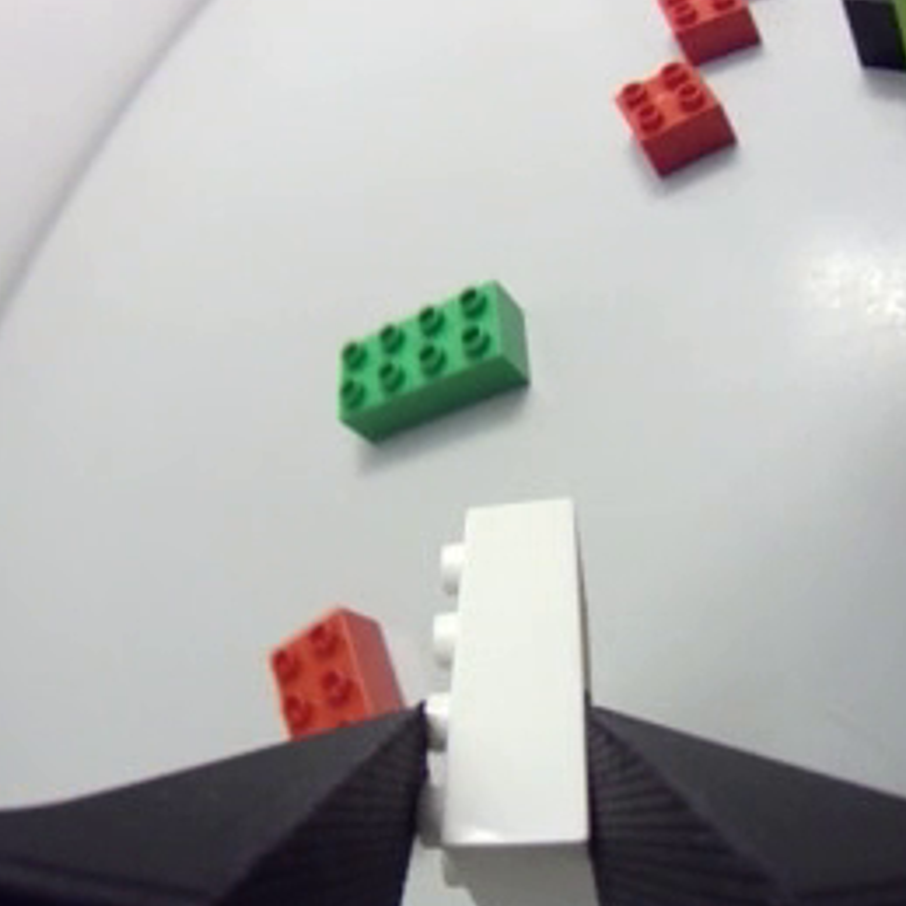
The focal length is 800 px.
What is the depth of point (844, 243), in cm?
20.8
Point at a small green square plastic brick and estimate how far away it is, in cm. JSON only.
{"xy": [442, 358], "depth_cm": 24.4}
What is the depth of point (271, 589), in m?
0.276
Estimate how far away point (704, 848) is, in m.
0.058
